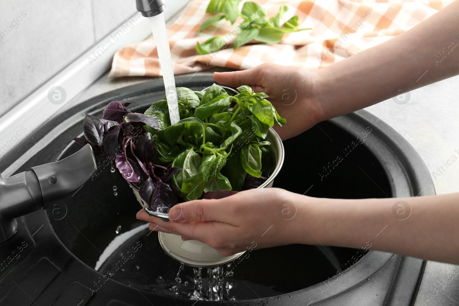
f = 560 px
Prompt: Give me the width of the green basil leaf at (x=234, y=171), please.
Response: 1.0 inches

